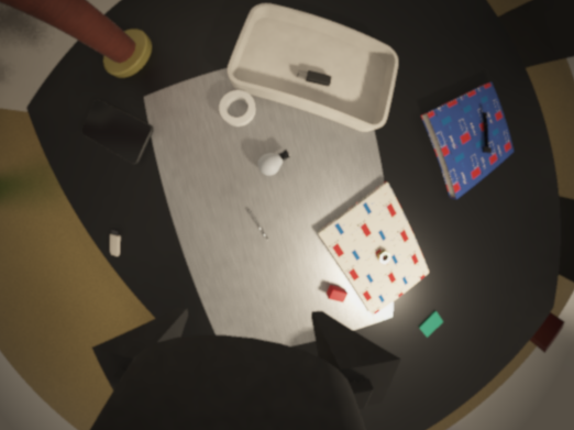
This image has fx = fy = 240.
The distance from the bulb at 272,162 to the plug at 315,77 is 145mm.
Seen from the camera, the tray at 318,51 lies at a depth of 318mm.
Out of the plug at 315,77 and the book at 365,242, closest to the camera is the plug.
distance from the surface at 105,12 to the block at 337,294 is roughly 695mm
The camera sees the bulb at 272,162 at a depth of 321mm.
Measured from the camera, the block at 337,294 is 382mm away.
